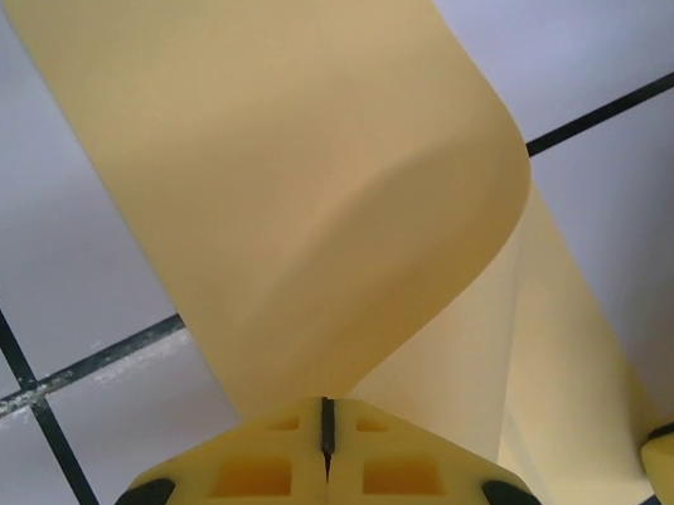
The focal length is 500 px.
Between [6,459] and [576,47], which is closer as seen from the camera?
[6,459]

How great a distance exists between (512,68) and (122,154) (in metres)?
0.103

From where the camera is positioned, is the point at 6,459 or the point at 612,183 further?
the point at 612,183

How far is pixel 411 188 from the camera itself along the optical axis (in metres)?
0.128

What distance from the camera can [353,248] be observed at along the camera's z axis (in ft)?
0.412

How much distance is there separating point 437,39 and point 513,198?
0.046 meters

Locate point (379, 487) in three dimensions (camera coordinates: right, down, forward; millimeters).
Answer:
(6, 34, 73)

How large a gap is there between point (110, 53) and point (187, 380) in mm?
81

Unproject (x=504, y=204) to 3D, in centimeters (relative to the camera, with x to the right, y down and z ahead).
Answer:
(4.4, -1.3, 13.2)

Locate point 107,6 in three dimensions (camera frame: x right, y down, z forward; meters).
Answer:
(-0.056, -0.060, 0.117)

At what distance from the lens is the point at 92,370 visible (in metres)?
0.116

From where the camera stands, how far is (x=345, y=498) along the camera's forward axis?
2.39 inches

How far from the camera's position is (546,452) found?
13.3cm

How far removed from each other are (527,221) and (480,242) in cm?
1.4

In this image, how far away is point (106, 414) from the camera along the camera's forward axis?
0.382 feet

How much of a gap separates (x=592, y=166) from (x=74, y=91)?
13.4 cm

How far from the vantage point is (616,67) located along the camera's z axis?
0.137m

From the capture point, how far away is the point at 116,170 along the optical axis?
0.117 metres

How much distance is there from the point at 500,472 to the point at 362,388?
6.0 cm

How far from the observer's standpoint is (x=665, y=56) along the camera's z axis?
5.50 inches
